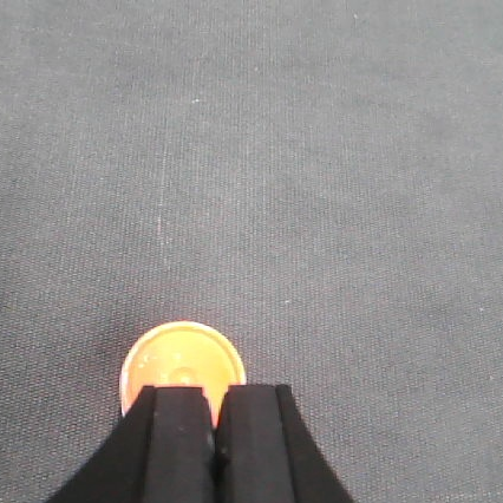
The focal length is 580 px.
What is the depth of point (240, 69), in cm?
36.1
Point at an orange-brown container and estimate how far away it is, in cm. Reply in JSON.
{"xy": [184, 360], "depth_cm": 22.1}
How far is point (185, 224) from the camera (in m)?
0.317
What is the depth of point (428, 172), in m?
0.348
